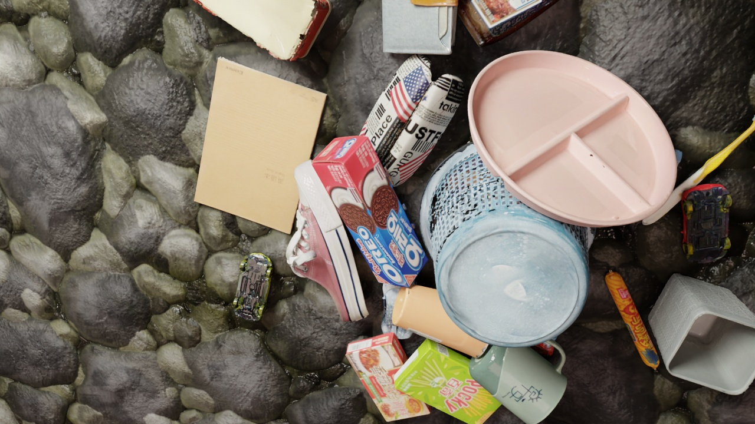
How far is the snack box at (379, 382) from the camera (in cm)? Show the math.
Endpoints: (368, 338), (404, 419)
Real span ≈ 13.3 cm
Span in the image = √((404 − 368)² + (419 − 338)²) = 89 px
Focal length ≈ 540 px
Depth = focal length × real span ÷ span in the image = 540 × 13.3 ÷ 89 = 80.7 cm
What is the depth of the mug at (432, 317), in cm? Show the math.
Endpoints: (393, 307), (487, 346)
Real span ≈ 13.7 cm
Span in the image = √((487 − 393)² + (346 − 307)²) = 102 px
Depth = focal length × real span ÷ span in the image = 540 × 13.7 ÷ 102 = 72.5 cm
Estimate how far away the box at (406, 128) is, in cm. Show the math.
Endpoints: (458, 77), (390, 182)
Real span ≈ 15.5 cm
Span in the image = √((458 − 390)² + (182 − 77)²) = 125 px
Depth = focal length × real span ÷ span in the image = 540 × 15.5 ÷ 125 = 67.0 cm
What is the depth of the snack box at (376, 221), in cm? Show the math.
Endpoints: (334, 139), (412, 284)
Real span ≈ 20.7 cm
Span in the image = √((412 − 334)² + (284 − 139)²) = 165 px
Depth = focal length × real span ÷ span in the image = 540 × 20.7 ÷ 165 = 67.7 cm
